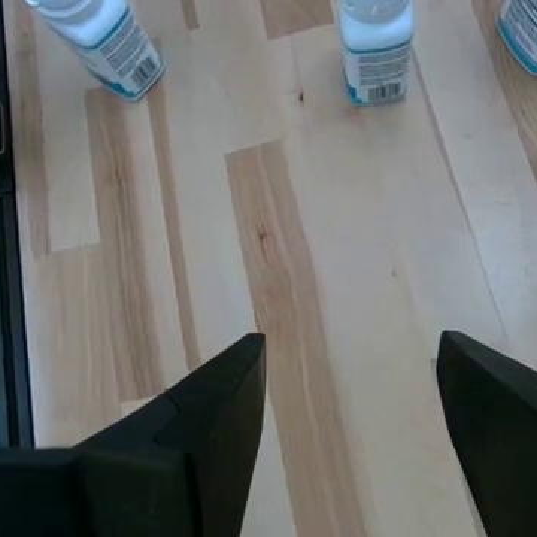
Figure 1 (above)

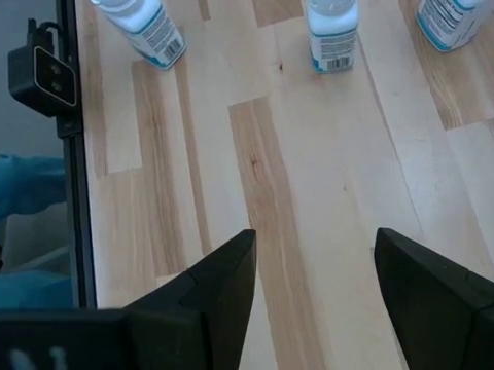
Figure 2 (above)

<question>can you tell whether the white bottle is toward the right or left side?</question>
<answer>right</answer>
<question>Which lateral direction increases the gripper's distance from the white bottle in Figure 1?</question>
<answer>left</answer>
